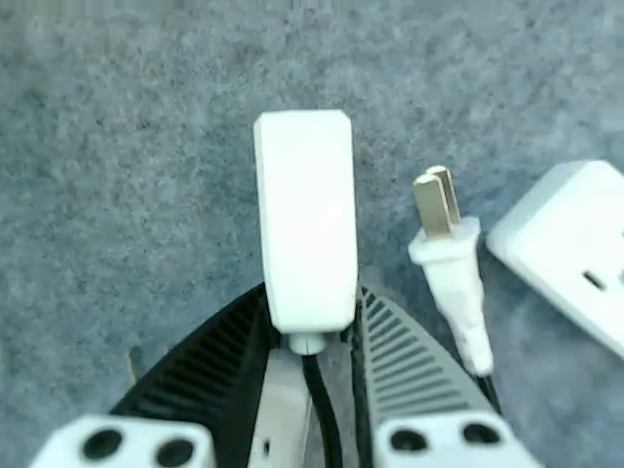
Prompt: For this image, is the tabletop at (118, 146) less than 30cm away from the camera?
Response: Yes.

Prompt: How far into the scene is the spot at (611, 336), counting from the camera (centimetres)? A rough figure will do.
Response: 9cm.

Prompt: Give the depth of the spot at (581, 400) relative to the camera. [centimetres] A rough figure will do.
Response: 11cm.

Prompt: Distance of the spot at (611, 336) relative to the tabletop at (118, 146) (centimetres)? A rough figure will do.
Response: 12cm.

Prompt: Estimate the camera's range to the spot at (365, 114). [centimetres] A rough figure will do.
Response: 11cm.

